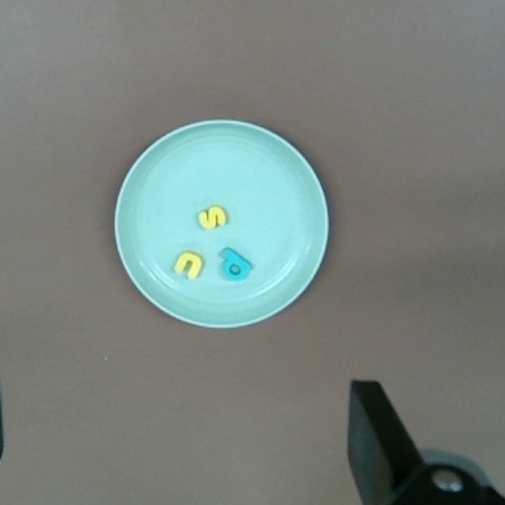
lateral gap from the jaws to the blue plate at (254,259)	Right by 4.9 centimetres
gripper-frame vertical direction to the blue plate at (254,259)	Down
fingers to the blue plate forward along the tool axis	40.5 centimetres
